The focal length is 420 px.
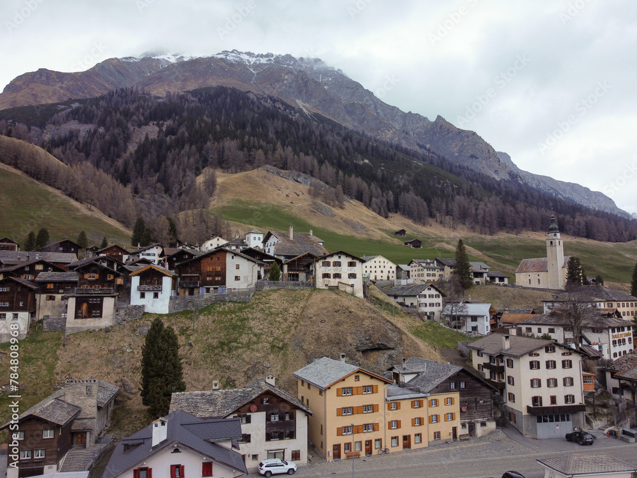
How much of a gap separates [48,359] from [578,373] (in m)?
64.9

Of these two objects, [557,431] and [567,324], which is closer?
[557,431]

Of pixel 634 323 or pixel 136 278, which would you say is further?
pixel 634 323

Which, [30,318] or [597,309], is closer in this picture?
[30,318]

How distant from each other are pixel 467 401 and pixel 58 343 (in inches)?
1977

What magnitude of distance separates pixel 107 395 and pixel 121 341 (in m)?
10.6

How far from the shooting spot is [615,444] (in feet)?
150

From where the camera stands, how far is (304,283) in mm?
65500

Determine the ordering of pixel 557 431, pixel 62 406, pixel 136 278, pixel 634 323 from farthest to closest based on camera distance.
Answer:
pixel 634 323 → pixel 136 278 → pixel 557 431 → pixel 62 406

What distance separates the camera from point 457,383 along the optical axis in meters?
46.7

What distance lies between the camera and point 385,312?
69312 mm

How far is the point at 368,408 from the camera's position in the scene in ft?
140

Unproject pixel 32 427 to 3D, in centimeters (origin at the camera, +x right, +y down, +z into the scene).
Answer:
(-2431, 1604, 3528)

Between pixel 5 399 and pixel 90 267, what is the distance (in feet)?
73.4

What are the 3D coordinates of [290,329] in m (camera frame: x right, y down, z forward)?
(-3.81, 12.11, 55.81)

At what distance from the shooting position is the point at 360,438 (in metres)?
41.9

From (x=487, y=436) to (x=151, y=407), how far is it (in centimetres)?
3685

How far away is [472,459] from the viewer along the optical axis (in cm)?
4062

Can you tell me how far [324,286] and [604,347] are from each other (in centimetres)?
4391

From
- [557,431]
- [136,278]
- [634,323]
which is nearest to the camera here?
[557,431]

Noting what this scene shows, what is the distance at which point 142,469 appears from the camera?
28.0 metres

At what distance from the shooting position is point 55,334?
176 feet

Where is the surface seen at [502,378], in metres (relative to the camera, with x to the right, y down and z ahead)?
(23.74, 17.98, 53.69)
